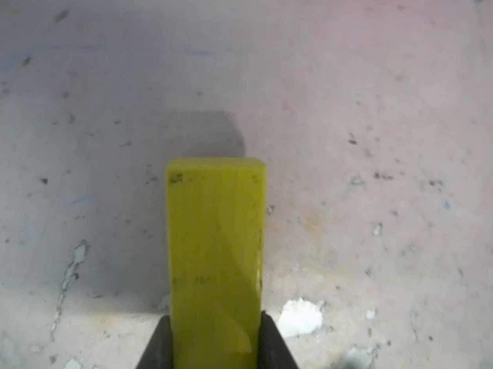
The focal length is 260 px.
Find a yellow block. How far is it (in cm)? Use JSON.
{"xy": [215, 236], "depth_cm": 7.3}
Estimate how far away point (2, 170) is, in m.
0.09
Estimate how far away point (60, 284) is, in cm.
9.9
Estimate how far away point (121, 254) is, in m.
0.10
